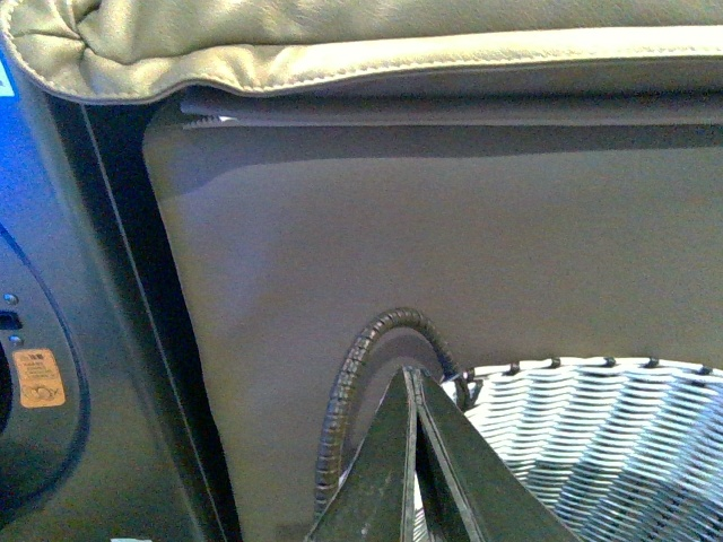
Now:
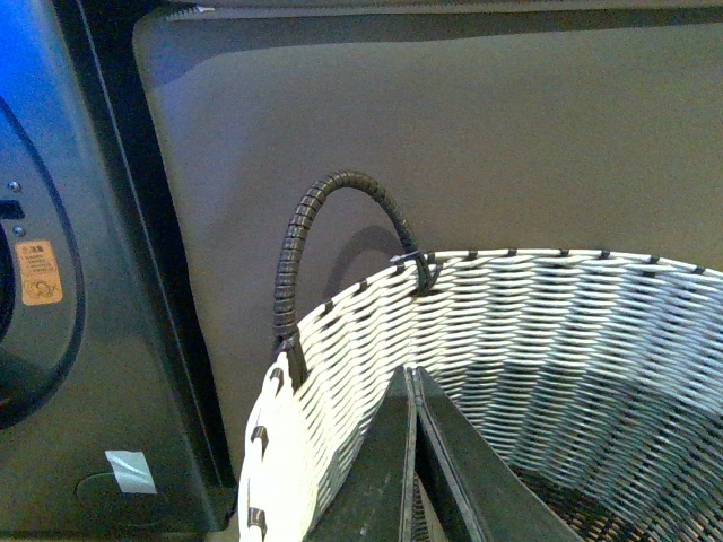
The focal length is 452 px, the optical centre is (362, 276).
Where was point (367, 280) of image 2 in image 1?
hidden
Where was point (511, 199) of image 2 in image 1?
[556, 311]
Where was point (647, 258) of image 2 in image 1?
[699, 368]
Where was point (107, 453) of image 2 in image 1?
[113, 539]
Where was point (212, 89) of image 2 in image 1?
[231, 203]
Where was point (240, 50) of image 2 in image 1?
[263, 163]
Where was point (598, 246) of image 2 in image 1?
[645, 354]
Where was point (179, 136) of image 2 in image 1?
[193, 247]
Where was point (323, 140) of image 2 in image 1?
[354, 254]
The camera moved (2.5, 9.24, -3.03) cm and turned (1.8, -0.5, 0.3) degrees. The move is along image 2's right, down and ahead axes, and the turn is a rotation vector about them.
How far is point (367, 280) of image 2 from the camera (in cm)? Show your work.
Same point in image 1: hidden, so can't triangulate
Depth by eye ≈ 30.4 cm
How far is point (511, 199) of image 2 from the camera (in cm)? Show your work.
Same point in image 1: (556, 311)
Lens distortion: small
Corrected for the turn = (556, 311) rotated by (-1.8, 0.5, -0.3) degrees = (561, 324)
Parallax in y = 324 - 199 = 125 px
Pixels from centre = 324 - 276 = 48 px
Depth = (focal length * move down - pixels from centre * move ahead) / parallax = (452 * 9.24 - 48 * (-3.03)) / 125 = (4176.48 - (-145.44)) / 125 = 4321.92 / 125 = 34.6 cm
